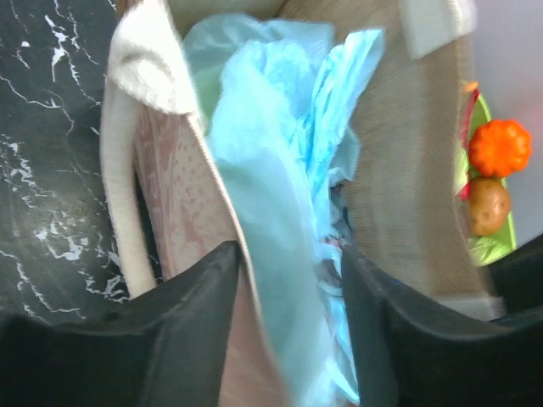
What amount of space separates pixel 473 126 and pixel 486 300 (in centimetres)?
44.0

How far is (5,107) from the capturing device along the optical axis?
33.8cm

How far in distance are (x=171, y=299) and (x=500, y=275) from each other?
0.155 meters

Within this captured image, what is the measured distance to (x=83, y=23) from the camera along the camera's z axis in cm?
37.4

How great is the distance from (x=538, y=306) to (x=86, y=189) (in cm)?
36.5

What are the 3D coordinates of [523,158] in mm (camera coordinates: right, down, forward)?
(352, -63, 487)

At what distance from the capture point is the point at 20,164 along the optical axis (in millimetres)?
338

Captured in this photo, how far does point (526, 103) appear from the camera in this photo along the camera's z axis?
19.83 inches

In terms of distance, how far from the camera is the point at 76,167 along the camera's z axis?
0.357 meters

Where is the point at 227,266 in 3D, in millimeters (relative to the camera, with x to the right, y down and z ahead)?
(-15, 22, 128)

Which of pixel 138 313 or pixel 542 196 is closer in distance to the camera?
pixel 138 313

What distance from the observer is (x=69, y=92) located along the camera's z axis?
14.24 inches

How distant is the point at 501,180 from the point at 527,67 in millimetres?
162

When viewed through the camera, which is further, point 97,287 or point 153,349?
point 97,287

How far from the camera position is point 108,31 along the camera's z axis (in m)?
0.383

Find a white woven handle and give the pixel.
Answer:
(119,195)

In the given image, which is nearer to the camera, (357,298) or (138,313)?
(138,313)

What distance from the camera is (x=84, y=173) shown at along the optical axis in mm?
360
